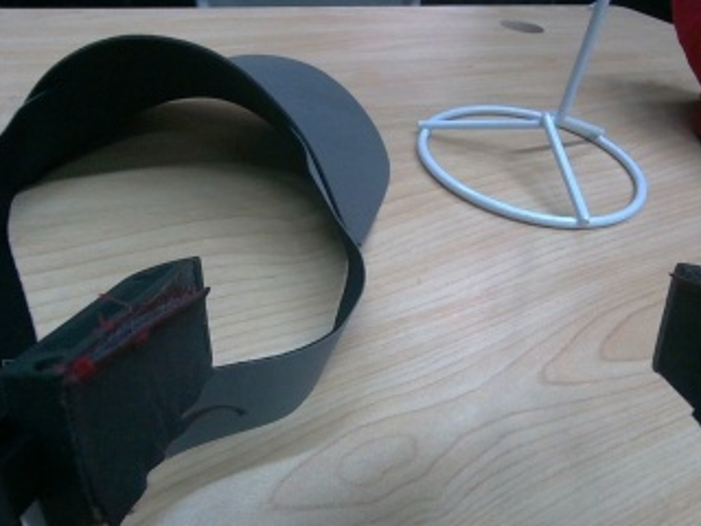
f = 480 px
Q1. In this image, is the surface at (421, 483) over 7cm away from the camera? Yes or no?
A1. yes

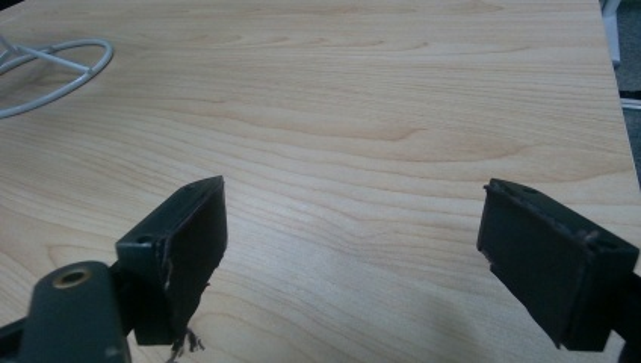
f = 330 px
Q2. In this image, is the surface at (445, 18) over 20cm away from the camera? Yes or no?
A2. yes

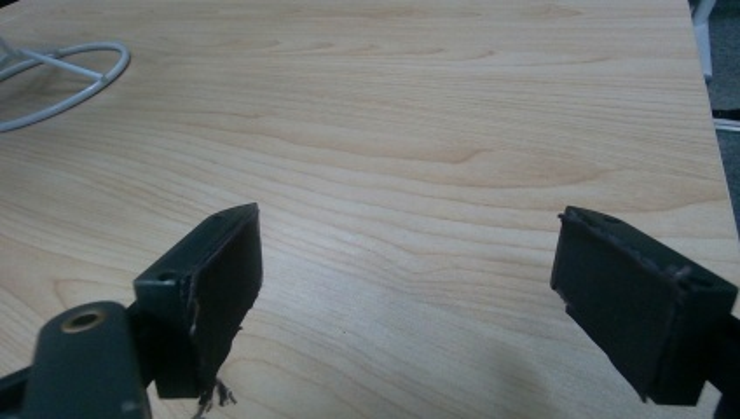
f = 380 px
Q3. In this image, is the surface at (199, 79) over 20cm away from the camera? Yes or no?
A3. yes

